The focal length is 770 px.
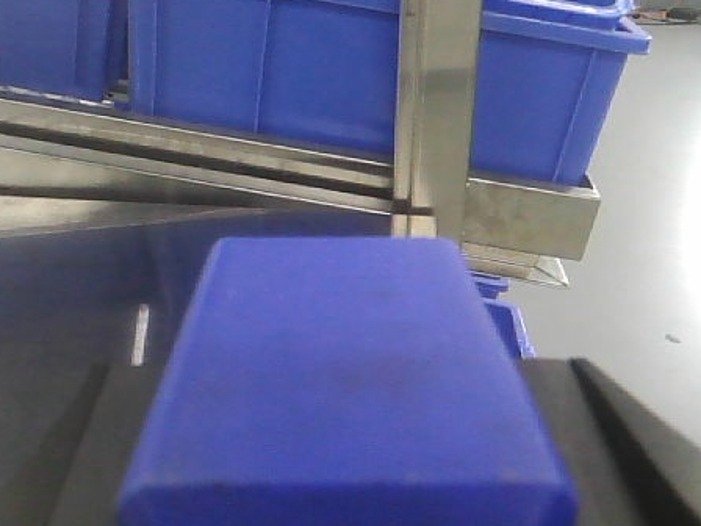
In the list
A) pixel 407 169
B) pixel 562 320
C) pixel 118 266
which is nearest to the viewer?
pixel 118 266

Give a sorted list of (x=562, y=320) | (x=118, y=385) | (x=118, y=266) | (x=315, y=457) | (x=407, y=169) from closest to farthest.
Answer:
(x=315, y=457)
(x=118, y=385)
(x=118, y=266)
(x=407, y=169)
(x=562, y=320)

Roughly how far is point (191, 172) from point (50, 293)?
0.645 ft

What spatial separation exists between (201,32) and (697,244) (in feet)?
5.742

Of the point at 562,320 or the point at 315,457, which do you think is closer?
the point at 315,457

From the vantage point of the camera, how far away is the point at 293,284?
0.104 metres

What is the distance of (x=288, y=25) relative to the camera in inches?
26.50

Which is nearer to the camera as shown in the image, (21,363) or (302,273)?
(302,273)

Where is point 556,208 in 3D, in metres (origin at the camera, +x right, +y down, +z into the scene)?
(0.189, -0.050, 0.714)

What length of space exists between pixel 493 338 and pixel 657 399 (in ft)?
5.207

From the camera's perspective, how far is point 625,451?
0.303ft

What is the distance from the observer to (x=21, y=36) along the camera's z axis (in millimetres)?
743

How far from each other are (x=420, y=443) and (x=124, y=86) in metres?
0.787

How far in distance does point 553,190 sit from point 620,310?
3.887 ft

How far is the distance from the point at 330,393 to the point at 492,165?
2.185 ft

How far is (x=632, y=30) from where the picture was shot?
656 millimetres

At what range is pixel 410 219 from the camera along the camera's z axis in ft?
2.178

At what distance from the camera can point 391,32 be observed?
2.194 ft

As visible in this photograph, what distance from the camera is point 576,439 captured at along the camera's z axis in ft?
0.319

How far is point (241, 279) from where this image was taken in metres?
0.106

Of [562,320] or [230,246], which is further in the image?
[562,320]

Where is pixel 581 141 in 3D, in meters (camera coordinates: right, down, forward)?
(0.213, -0.113, 0.714)

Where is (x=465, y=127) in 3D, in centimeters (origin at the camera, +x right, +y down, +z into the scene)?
(9.5, -11.2, 63.1)
